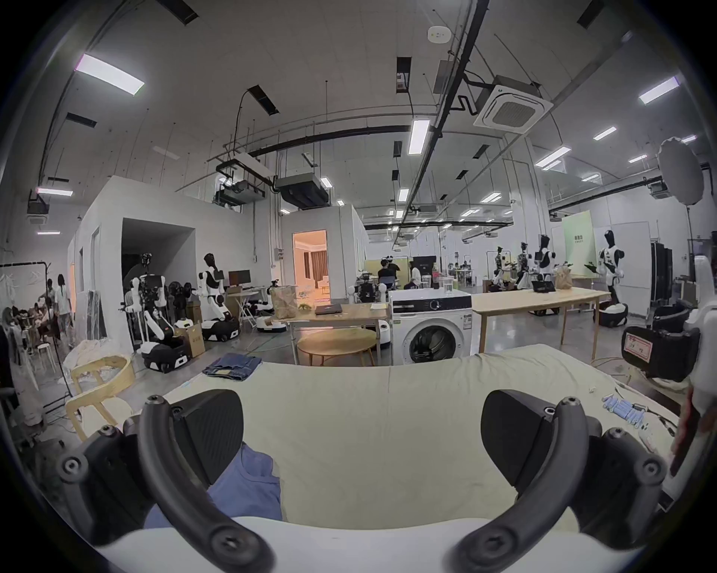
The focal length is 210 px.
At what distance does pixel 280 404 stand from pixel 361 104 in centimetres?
587.0

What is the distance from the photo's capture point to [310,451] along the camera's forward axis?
18.38 inches

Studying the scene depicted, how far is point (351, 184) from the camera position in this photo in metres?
8.217

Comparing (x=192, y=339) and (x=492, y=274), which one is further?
(x=492, y=274)

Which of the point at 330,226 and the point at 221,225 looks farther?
the point at 330,226

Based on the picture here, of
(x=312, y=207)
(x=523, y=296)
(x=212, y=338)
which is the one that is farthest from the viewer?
(x=312, y=207)

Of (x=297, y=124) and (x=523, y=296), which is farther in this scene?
(x=297, y=124)

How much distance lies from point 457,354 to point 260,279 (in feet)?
18.800

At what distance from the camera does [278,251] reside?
614.4cm

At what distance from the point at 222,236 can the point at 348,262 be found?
370.5 cm

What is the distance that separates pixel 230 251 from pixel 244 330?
2406 millimetres

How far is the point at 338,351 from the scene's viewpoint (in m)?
1.637

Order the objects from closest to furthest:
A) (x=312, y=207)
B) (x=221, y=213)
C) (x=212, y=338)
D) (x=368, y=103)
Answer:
(x=212, y=338), (x=368, y=103), (x=221, y=213), (x=312, y=207)

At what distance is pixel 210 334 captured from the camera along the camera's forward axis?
301.4 cm

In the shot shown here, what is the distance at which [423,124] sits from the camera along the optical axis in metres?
2.693

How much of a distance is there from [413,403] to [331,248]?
5.966 meters

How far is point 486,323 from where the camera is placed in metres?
1.387

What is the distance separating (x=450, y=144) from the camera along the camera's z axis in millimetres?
5630

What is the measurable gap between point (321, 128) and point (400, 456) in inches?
253.64

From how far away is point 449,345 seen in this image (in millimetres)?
1499

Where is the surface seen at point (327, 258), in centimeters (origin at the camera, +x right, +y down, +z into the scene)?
(-94.6, -88.4, 637.1)

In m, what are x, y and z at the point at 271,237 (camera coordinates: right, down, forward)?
(-2.576, -1.468, 5.848)

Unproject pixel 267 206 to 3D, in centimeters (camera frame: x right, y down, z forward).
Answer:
(-271.1, -240.8, 566.3)
